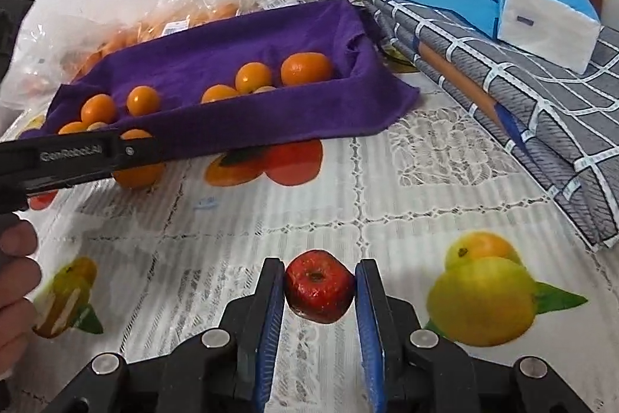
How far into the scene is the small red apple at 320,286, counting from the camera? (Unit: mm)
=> Around 104 mm.
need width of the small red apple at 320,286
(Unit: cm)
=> Roughly 2.3 cm.
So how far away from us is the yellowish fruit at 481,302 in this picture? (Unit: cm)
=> Looks like 14.7 cm.
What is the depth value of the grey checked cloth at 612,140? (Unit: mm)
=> The depth is 166 mm.
